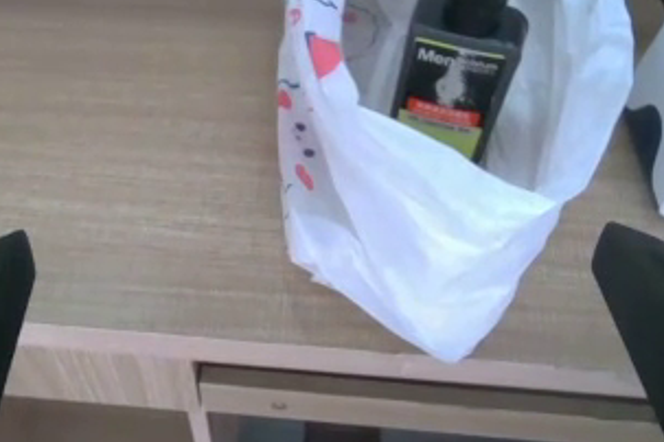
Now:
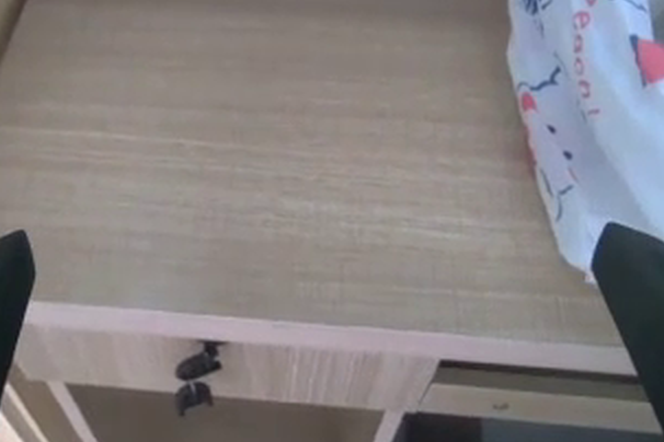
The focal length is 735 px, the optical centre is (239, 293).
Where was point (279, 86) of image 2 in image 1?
[55, 85]
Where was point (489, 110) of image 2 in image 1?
[260, 108]
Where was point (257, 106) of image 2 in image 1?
[28, 105]
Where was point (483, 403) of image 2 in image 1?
[261, 403]
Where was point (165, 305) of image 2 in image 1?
out of view
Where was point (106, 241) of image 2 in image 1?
out of view
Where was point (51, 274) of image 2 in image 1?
out of view
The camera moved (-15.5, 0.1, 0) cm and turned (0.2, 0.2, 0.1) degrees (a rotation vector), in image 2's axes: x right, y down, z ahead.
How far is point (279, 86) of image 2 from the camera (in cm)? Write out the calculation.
Match in image 1: (55, 85)
Lens distortion: small
Corrected for the turn = (55, 85) rotated by (-0.2, -0.2, -0.1) degrees = (52, 88)
Disparity in x = 52 - 279 = -227 px
Pixels from centre = 52 - 239 = -187 px
Depth = (focal length · move right - pixels from centre · move ahead) / disparity = (735 · (-15.5) - (-187) · 0) / (-227) = (-11392.5 - 0) / (-227) = -11392.5 / (-227) = 50.2 cm
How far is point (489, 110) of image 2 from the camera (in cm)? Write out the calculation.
Match in image 1: (260, 108)
Lens distortion: small
Corrected for the turn = (260, 108) rotated by (-0.2, -0.2, -0.1) degrees = (257, 111)
Disparity in x = 257 - 489 = -232 px
Pixels from centre = 257 - 239 = 18 px
Depth = (focal length · move right - pixels from centre · move ahead) / disparity = (735 · (-15.5) - 18 · 0) / (-232) = (-11392.5 - 0) / (-232) = -11392.5 / (-232) = 49.1 cm
